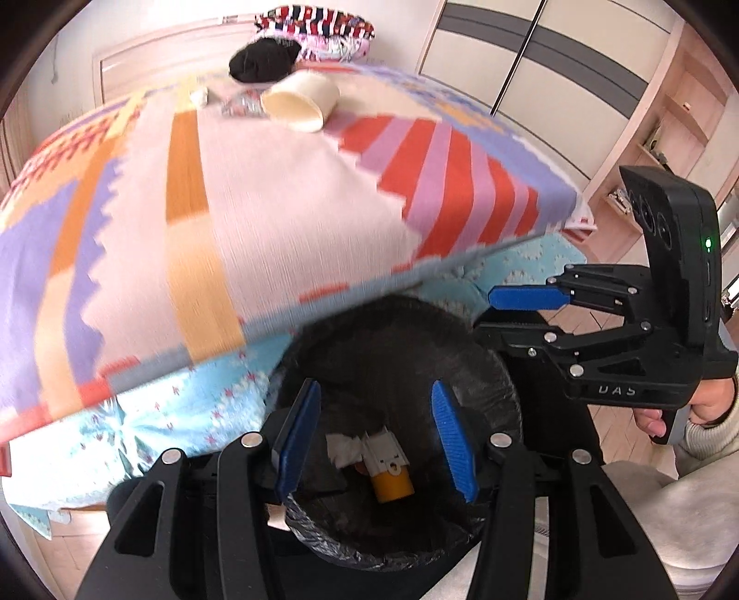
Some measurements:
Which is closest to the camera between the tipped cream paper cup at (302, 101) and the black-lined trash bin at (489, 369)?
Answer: Should be the tipped cream paper cup.
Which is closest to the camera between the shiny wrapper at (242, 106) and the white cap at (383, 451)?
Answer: Should be the shiny wrapper.
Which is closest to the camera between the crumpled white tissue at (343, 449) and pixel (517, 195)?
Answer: Should be pixel (517, 195).
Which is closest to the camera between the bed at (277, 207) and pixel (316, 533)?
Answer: Should be the bed at (277, 207).
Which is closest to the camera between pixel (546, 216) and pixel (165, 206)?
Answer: Should be pixel (165, 206).
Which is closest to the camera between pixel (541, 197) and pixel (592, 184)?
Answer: Should be pixel (541, 197).
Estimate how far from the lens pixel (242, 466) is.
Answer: About 6.2 centimeters from the camera.
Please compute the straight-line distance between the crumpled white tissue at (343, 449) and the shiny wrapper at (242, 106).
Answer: Close to 38.3 centimeters.
